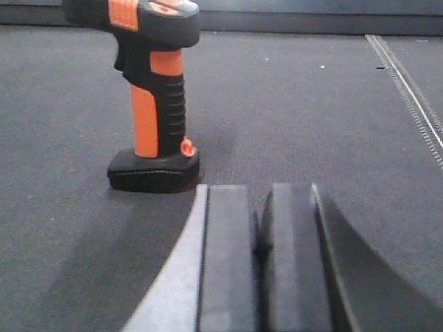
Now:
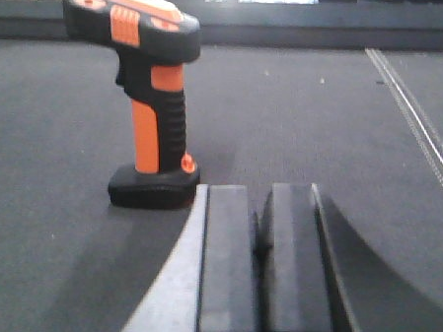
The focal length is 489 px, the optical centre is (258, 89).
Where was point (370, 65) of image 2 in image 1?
[371, 51]
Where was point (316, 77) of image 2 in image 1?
[316, 62]
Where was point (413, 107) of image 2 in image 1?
[414, 92]
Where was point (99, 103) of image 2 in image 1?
[98, 89]
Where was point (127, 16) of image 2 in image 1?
[126, 0]
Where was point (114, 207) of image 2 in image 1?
[114, 190]
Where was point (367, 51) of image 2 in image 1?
[368, 37]
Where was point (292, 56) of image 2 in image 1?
[292, 42]
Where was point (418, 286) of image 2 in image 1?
[418, 267]
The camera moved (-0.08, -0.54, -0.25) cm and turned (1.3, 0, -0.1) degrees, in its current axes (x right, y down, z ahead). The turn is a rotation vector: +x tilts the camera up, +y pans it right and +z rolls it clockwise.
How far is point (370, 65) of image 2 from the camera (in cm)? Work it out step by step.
Same point in image 1: (371, 51)
Lens distortion: small
Corrected for the turn = (371, 51) rotated by (-1.3, 0, 0.1) degrees = (371, 62)
Parallax in y = 62 - 65 = -3 px, too small to triangulate
Depth by eye ≈ 83.2 cm
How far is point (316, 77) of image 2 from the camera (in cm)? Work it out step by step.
Same point in image 1: (316, 62)
Lens distortion: small
Corrected for the turn = (316, 62) rotated by (-1.3, 0, 0.1) degrees = (316, 73)
Parallax in y = 73 - 77 = -4 px, too small to triangulate
Depth by eye ≈ 77.4 cm
